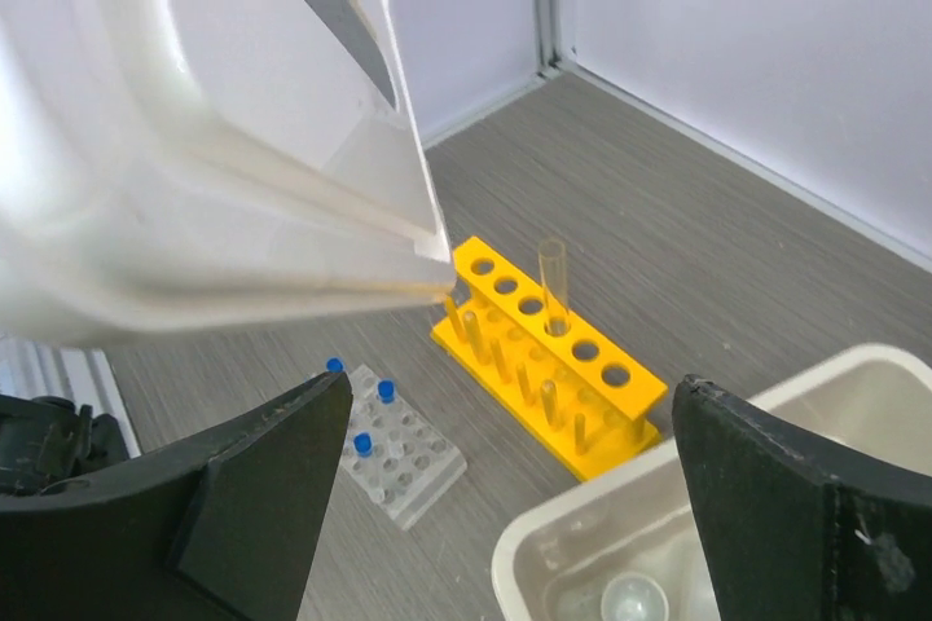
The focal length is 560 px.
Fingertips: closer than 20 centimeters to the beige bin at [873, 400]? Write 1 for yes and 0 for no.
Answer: 0
